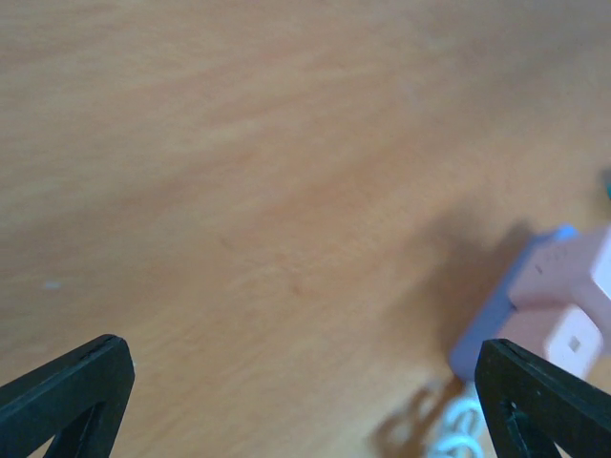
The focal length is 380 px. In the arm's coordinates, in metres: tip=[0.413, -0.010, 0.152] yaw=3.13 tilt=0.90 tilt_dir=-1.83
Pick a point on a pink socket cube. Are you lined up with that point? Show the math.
Pink socket cube: pixel (560, 334)
Going straight down, the gripper lands at: (236, 373)
Offset right in the image ≈ 0.169 m
Offset up in the image ≈ 0.021 m
Image right, in the arm's axes = (cos(yaw), sin(yaw)) = (cos(3.13), sin(3.13)) = (-1.000, 0.012)
Image up, in the arm's axes = (-sin(yaw), cos(yaw)) = (-0.012, -1.000)
Move = offset right × image right + offset up × image up = 0.169 × (-1.000, 0.012) + 0.021 × (-0.012, -1.000) = (-0.169, -0.019) m
Goal = tip + move = (0.413, -0.010) + (-0.169, -0.019) = (0.244, -0.029) m
Length of the move = √((-0.169)² + (-0.019)²) = 0.170 m
Lined up (within 0.02 m)? 0.170 ≥ 0.02, so no
